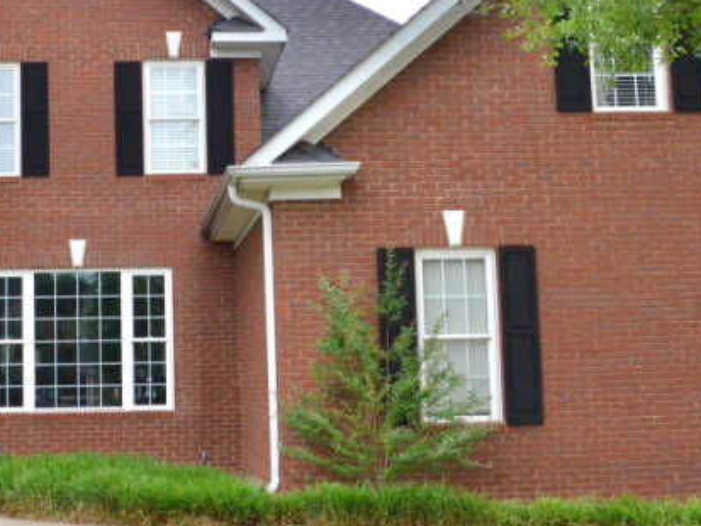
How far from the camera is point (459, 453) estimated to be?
13.4m

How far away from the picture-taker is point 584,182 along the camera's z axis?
48.0ft

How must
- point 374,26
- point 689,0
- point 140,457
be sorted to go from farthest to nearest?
point 374,26 → point 140,457 → point 689,0

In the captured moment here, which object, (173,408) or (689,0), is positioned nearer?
(689,0)

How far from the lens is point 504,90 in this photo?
14.5 meters

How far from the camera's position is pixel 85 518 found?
1269cm

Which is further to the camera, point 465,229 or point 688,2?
point 465,229

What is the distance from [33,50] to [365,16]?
5.90m

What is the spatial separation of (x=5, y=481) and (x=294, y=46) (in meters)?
9.20

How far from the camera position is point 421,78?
14.3 meters

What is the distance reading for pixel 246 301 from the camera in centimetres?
1630

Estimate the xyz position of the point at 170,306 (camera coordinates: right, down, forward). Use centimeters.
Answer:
(-229, 55, 1724)

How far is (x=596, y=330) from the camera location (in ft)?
47.4

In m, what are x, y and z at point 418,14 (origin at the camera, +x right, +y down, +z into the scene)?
(0.67, -2.51, 13.84)

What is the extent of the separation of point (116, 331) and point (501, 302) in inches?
211

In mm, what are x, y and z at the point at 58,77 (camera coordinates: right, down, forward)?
(-3777, -2413, 17320)

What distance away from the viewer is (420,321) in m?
14.1

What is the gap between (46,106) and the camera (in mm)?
17236

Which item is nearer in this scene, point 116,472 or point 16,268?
point 116,472

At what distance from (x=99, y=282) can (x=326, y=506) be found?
601 cm

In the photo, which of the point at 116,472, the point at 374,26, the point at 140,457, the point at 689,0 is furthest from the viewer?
the point at 374,26

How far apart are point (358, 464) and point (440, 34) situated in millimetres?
4491

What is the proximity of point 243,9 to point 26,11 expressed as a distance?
9.40 ft
